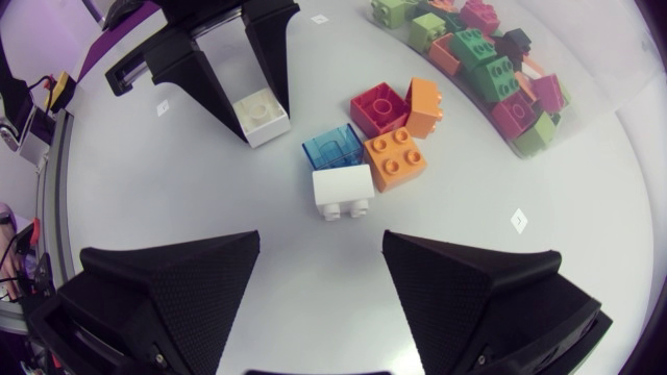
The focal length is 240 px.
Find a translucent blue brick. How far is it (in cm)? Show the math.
Location: (335, 150)
Endpoints: (311, 161), (360, 141)
Size in pixels = sqrt((360 - 311)^2 + (161 - 141)^2) = 53 px
True size ≈ 3.3 cm
Depth = focal length * true size / size in pixels = 240 * 3.3 / 53 = 14.9 cm
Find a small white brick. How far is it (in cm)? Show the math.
Location: (341, 183)
Endpoints: (314, 197), (373, 189)
Size in pixels = sqrt((373 - 314)^2 + (197 - 189)^2) = 60 px
True size ≈ 3.2 cm
Depth = focal length * true size / size in pixels = 240 * 3.2 / 60 = 12.8 cm
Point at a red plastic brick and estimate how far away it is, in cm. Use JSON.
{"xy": [378, 108], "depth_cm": 16.1}
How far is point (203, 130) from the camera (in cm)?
18.5
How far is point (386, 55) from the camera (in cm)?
20.1
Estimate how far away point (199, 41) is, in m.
0.24
